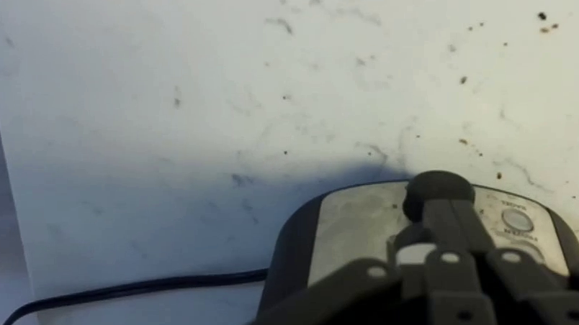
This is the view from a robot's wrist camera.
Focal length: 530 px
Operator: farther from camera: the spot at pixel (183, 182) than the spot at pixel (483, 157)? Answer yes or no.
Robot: yes
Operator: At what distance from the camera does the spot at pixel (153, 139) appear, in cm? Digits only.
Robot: 26.8
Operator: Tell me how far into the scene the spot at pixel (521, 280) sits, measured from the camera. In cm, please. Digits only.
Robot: 11.1
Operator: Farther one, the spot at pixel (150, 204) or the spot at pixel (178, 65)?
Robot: spot at pixel (150, 204)
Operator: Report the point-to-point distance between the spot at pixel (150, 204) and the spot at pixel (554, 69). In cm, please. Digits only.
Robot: 20.7
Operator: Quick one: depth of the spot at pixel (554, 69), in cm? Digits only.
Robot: 21.1
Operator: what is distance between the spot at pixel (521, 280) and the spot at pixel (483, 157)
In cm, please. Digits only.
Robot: 13.3
